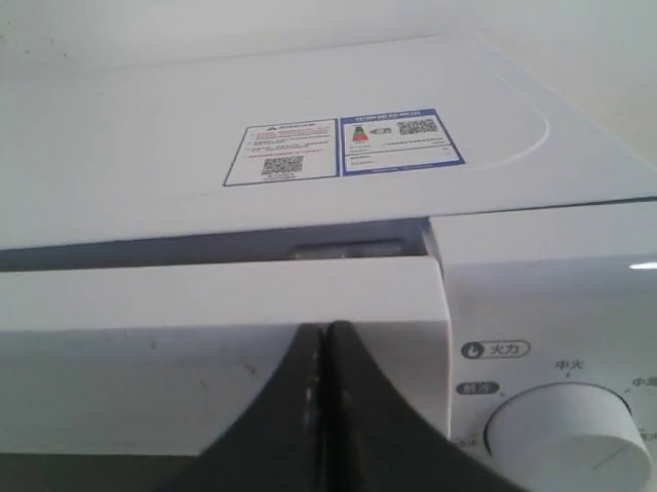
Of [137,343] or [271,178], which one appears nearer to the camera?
[137,343]

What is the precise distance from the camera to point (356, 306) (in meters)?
0.121

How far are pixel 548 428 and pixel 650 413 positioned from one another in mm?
41

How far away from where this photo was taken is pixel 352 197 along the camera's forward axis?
0.173 m

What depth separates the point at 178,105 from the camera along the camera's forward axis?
294 millimetres

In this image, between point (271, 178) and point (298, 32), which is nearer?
point (271, 178)

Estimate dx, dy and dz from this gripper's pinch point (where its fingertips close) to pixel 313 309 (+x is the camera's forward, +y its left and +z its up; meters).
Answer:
(0.002, 0.003, 0.011)

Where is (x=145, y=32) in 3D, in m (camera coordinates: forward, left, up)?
(0.400, 0.142, 0.151)

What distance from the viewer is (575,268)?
13.5cm

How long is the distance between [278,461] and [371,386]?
1.02 inches

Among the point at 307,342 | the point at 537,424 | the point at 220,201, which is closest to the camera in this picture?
the point at 307,342

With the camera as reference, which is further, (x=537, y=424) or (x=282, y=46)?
(x=282, y=46)

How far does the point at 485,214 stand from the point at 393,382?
0.197 feet

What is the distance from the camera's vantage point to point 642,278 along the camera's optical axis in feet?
0.449

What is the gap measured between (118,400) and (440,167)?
12.8cm

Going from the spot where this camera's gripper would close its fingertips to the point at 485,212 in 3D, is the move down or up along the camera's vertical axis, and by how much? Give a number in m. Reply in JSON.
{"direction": "up", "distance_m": 0.036}

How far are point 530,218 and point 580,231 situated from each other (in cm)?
1.4

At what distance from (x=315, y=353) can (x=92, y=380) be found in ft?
0.224

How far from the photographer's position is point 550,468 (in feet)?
0.499

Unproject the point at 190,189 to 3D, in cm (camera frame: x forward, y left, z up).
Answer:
(19.2, 5.2, 1.3)

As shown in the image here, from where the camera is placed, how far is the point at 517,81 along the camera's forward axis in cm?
26.2

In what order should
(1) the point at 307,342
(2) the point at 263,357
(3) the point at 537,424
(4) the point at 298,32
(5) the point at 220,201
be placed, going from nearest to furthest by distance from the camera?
1. (1) the point at 307,342
2. (2) the point at 263,357
3. (3) the point at 537,424
4. (5) the point at 220,201
5. (4) the point at 298,32

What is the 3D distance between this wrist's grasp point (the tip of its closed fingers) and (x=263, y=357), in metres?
0.016

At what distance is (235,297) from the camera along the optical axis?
0.420 ft

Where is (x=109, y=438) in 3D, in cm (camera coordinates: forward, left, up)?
(14.3, 6.1, -6.0)

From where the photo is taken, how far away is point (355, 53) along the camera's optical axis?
35.9 centimetres

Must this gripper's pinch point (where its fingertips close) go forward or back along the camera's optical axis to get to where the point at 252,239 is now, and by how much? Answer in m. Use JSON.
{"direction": "forward", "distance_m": 0.043}
